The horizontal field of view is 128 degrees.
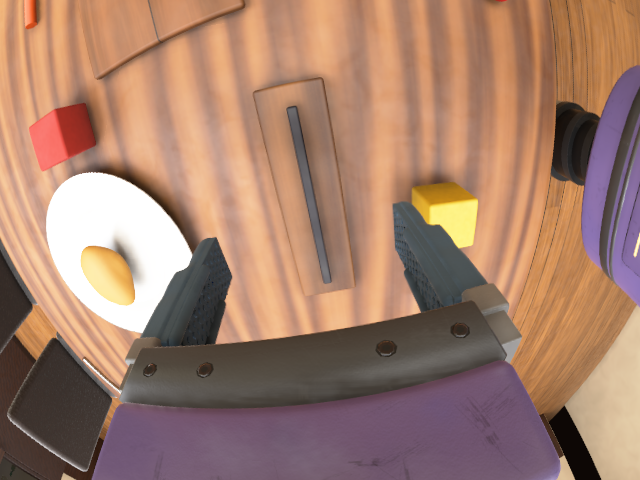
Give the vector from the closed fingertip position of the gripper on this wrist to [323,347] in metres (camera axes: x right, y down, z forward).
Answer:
(0.008, 0.023, -0.091)

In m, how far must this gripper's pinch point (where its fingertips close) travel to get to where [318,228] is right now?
0.11

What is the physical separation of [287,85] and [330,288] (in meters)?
0.21

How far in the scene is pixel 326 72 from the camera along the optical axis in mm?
214

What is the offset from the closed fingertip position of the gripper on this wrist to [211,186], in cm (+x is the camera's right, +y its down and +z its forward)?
(-9.8, -5.3, 10.6)

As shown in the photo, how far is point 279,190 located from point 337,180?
0.05 m

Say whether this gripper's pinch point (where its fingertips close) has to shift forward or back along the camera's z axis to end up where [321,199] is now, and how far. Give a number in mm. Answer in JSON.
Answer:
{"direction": "forward", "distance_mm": 107}

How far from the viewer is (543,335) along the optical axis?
169.3 cm

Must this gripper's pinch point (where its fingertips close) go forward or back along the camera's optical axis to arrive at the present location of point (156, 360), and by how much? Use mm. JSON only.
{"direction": "back", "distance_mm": 89}

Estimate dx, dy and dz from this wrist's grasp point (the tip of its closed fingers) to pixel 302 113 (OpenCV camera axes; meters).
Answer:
(-0.007, -0.106, 0.067)

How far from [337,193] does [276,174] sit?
0.190 feet

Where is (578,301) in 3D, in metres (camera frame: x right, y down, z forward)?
(2.025, 0.482, 1.551)

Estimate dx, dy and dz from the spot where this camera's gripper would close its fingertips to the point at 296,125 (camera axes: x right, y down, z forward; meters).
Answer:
(-0.012, -0.094, 0.065)

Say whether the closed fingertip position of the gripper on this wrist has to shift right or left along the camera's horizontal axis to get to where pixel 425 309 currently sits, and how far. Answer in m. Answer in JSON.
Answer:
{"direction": "right", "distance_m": 0.050}

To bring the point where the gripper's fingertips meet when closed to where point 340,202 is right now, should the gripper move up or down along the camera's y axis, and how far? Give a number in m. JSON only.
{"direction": "up", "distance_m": 0.036}

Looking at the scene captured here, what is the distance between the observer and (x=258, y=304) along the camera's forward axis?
0.34m

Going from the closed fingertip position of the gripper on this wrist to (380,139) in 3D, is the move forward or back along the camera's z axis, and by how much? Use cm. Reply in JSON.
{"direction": "forward", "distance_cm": 9.3}

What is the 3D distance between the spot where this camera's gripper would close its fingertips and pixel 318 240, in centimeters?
11.9

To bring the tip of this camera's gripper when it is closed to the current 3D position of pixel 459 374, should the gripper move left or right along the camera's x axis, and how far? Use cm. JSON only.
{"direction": "right", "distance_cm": 3.5}

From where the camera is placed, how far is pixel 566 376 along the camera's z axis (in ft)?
7.56
